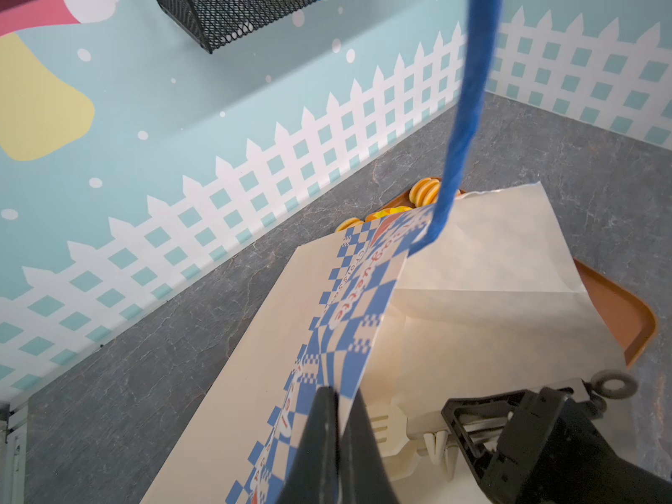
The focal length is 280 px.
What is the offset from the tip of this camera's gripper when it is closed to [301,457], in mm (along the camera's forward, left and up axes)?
(-28, 8, 3)

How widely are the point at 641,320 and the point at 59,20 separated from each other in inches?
29.76

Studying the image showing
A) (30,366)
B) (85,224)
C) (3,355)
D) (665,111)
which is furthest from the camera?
(665,111)

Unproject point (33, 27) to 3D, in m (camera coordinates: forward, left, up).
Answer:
(0.287, 0.315, 0.219)

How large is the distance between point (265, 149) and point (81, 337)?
0.45m

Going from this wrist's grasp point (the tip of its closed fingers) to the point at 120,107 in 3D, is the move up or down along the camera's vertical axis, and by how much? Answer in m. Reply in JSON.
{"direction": "up", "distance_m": 0.225}

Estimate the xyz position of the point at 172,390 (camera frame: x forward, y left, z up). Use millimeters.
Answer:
(419, 240, -190)

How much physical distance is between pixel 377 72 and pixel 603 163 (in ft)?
1.50

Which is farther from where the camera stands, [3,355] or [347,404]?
[3,355]

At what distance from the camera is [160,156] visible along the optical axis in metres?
0.42

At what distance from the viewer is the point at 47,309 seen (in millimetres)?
441

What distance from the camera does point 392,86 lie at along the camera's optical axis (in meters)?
0.61

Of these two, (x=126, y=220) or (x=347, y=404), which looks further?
(x=126, y=220)

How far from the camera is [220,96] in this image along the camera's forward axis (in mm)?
423

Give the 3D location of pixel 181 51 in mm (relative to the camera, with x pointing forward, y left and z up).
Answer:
(368, 206, 250)

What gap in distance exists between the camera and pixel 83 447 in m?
0.40

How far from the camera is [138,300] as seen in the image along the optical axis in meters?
0.53

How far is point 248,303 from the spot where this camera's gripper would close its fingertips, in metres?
0.41

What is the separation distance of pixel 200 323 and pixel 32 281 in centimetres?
23.4

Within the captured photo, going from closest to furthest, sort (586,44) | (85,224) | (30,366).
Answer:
(85,224)
(30,366)
(586,44)

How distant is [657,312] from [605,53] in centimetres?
48.2

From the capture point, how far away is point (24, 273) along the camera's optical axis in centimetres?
39.9

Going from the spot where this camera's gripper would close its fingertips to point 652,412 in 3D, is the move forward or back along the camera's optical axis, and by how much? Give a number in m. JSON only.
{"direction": "forward", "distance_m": 0.214}

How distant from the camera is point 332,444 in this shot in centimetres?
7.1

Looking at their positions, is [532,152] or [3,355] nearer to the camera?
[3,355]

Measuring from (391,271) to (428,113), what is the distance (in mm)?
755

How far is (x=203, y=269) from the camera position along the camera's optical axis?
0.57 metres
